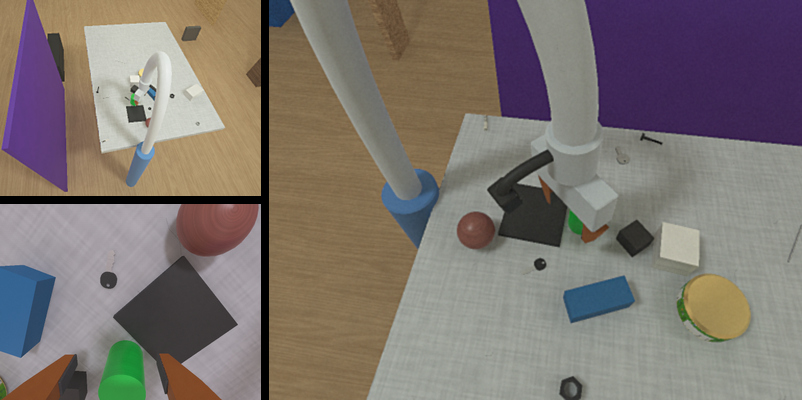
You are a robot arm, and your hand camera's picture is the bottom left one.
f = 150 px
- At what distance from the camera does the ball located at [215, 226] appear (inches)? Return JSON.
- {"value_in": 4}
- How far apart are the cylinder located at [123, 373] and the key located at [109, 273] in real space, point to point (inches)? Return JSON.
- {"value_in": 4}
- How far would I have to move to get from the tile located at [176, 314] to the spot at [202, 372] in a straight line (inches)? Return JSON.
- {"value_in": 4}
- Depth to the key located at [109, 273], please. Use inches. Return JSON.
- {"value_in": 6}
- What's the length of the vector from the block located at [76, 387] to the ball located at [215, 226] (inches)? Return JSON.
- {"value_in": 8}
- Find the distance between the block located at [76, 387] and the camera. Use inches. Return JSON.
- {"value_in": 7}
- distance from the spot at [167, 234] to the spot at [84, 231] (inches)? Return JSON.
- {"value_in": 3}
